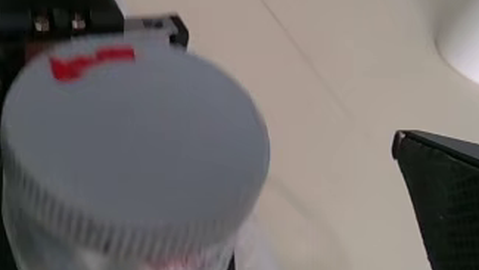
Q: If you read the photo like a line of Hebrew text, does the ribbed grey lid come after or before the middle?
A. before B. after
A: B
Q: Is the ribbed grey lid more or less of a hazard to an arm working on the left side of the view than to one on the right?
A. more B. less
A: A
